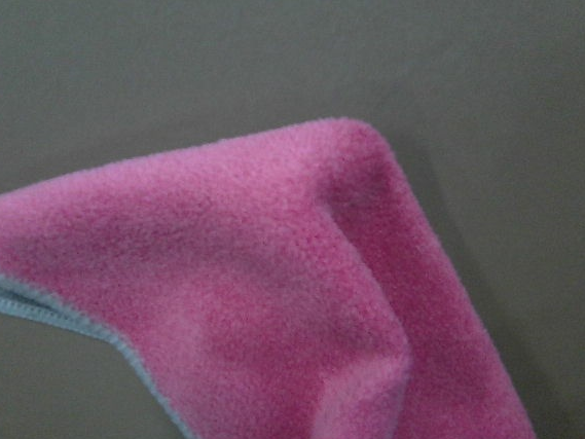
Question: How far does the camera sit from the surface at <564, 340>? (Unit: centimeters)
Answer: approximately 17.9 centimeters

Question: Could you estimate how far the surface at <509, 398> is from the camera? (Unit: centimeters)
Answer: approximately 16.7 centimeters

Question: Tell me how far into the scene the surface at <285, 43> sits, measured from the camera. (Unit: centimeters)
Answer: approximately 15.3 centimeters

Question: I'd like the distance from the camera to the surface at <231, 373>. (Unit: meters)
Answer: approximately 0.157 meters

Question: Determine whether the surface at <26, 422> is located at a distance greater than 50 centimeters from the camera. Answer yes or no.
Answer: no

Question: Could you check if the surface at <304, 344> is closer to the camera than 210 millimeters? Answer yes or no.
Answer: yes

